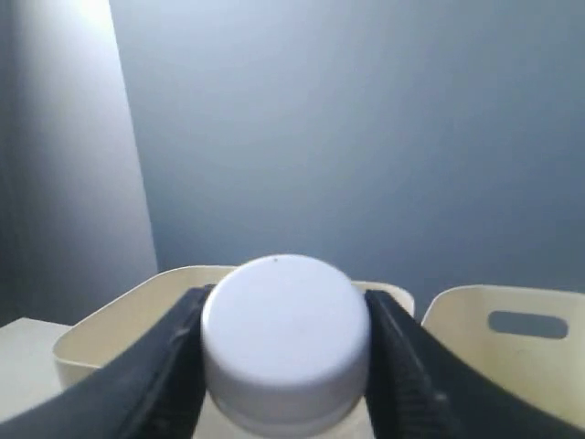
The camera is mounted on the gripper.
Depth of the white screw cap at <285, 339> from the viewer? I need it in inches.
approx. 3.6 in
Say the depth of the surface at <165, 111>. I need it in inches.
approx. 39.8 in
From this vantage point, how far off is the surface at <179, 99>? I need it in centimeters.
approx. 98.4 cm
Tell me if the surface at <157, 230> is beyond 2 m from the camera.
no
